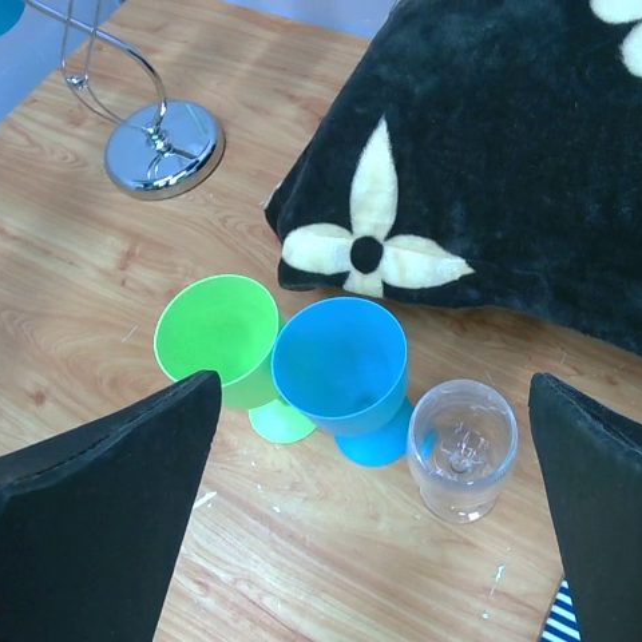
> moving the gripper 30 centimeters forward: do the fingertips end up past the green cup seen at (x=221, y=324)?
yep
> The green cup seen at (x=221, y=324) is where the blue cup seen at (x=340, y=353) has to end up. Which way does it move, left or right?
left
